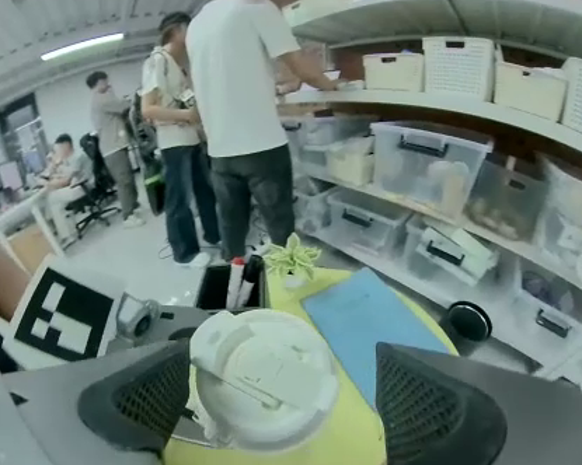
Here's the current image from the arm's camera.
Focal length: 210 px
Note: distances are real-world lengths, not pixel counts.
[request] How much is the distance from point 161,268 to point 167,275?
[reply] 12.0cm
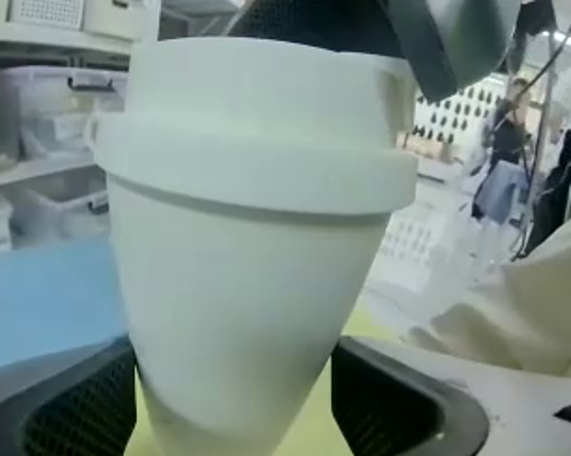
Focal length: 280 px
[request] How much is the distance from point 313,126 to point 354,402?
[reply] 9.9cm
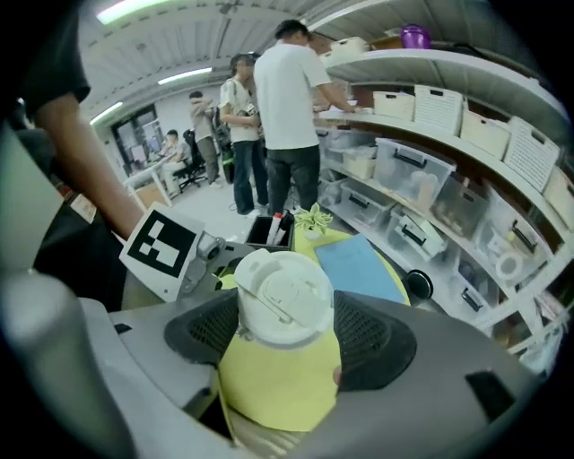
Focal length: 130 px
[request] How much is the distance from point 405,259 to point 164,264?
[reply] 123.7cm
